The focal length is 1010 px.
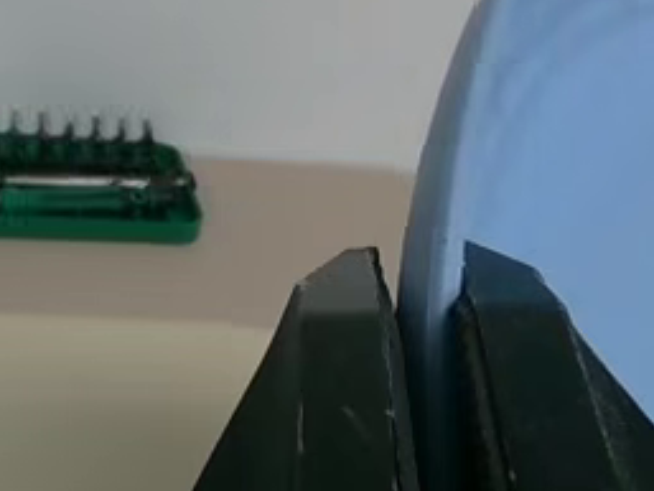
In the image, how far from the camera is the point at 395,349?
0.252 feet

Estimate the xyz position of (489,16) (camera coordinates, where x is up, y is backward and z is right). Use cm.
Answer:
(2.4, -10.4, 1.7)

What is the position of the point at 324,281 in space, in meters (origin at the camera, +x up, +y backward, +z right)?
(-0.003, -0.084, 0.000)

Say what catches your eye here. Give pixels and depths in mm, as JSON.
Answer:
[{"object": "green bit holder", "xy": [62, 184], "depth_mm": 571}]

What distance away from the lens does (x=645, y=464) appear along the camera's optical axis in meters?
0.069

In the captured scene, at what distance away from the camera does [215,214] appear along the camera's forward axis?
614mm

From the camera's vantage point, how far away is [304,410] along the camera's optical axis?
7.0cm

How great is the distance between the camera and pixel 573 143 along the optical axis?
0.435 feet

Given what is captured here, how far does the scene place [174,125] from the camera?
2.207ft

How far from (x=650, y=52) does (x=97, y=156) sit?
505 mm

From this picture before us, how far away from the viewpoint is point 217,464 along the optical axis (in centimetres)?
7.0

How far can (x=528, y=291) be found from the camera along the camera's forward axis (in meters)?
0.081
